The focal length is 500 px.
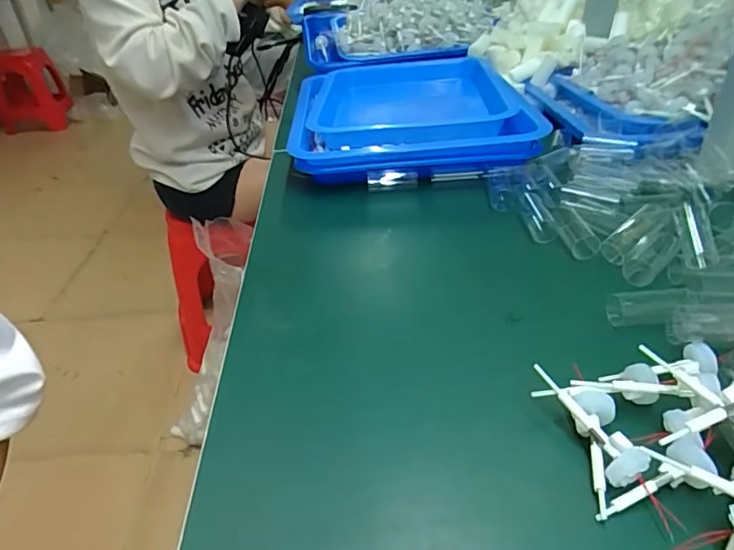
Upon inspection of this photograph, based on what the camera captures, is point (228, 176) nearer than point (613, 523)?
No

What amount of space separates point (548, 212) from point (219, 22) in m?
0.648

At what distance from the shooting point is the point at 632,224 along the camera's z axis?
0.384 metres

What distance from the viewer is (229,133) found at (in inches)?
40.38

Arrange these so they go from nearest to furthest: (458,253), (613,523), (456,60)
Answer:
(613,523), (458,253), (456,60)

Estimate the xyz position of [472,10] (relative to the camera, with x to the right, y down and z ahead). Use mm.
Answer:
(171, -428, 804)

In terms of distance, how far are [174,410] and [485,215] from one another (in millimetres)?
1056

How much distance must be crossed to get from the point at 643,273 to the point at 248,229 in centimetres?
84.5

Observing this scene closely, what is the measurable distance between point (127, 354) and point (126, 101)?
31.82 inches

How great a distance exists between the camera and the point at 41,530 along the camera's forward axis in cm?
100.6

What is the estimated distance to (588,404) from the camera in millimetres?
252

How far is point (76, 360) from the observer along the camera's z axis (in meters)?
1.440

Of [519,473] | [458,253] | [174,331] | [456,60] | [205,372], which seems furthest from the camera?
[174,331]

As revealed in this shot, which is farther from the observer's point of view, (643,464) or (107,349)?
(107,349)

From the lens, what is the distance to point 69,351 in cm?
146.7

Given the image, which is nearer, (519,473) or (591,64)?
(519,473)

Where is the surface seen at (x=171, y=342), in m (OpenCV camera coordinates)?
(-0.566, 0.195, 1.436)

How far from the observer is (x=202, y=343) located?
132.1cm

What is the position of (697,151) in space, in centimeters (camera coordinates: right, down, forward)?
(31.0, -11.6, 46.6)

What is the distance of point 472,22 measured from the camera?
2.631 feet

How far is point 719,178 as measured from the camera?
44.9cm

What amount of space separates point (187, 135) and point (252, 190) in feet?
0.533

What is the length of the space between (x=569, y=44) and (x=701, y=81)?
22.1 centimetres
